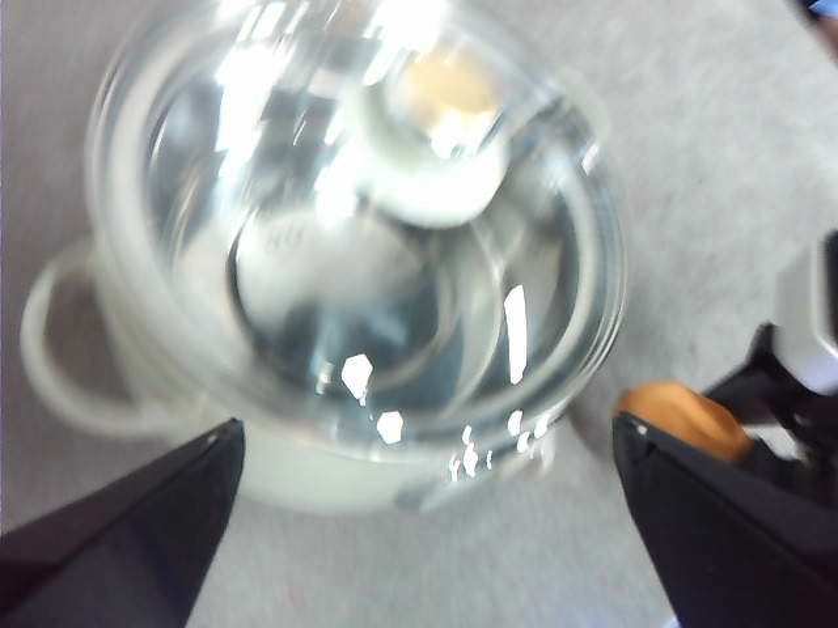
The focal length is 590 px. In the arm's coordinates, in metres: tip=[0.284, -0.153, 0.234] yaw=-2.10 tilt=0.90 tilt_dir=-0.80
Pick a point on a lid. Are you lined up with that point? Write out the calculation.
Lid: pixel (354, 236)
Going straight down, the gripper lands at: (296, 554)
Gap right in the image: about 0.014 m
Gap up in the image: about 0.192 m
Image right, in the arm's axes = (cos(yaw), sin(yaw)) = (cos(-2.10), sin(-2.10)) = (-0.505, -0.863)
Image up, in the arm's axes = (-sin(yaw), cos(yaw)) = (0.863, -0.505)
Move = gap right * image right + gap up * image up = 0.014 * (-0.505, -0.863) + 0.192 * (0.863, -0.505) = (0.159, -0.109) m
Goal = tip + move = (0.284, -0.153) + (0.159, -0.109) = (0.443, -0.262) m
Length of the move = sqrt(0.159^2 + (-0.109)^2) = 0.193 m
Lined up (within 0.02 m)? 0.193 >= 0.02, so no
